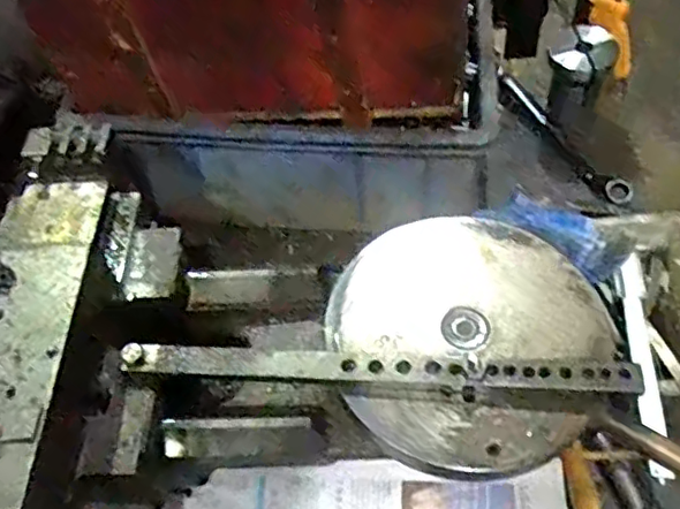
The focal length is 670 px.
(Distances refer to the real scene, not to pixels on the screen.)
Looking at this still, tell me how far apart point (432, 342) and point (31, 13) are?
0.454 m

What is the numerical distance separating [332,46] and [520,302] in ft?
0.820

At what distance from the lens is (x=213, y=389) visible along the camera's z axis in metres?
0.476

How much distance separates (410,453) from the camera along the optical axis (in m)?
0.422

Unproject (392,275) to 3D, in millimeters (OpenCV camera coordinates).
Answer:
(38, 16, 490)

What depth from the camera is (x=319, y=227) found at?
2.447 feet

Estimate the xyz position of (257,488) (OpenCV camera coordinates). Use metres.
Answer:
(-0.063, 0.179, 0.512)

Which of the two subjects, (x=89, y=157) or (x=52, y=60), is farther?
(x=52, y=60)

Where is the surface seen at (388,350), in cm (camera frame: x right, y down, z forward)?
(3.3, 6.4, 44.5)

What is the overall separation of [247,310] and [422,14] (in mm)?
264

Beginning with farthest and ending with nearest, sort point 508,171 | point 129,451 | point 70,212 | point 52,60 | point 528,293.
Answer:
point 508,171, point 52,60, point 70,212, point 528,293, point 129,451

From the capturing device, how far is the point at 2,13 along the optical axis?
652 millimetres

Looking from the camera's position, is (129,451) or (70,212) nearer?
(129,451)

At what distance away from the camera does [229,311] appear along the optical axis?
1.721ft

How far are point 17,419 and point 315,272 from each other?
228mm

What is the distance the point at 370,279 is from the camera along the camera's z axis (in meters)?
0.487

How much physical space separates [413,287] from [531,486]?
0.583ft

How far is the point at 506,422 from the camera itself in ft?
1.384

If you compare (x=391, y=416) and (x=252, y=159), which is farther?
(x=252, y=159)

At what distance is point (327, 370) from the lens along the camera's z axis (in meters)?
0.435

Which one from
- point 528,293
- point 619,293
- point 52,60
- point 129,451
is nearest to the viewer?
point 129,451

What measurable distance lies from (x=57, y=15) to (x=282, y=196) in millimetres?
270

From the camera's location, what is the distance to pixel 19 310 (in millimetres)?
430
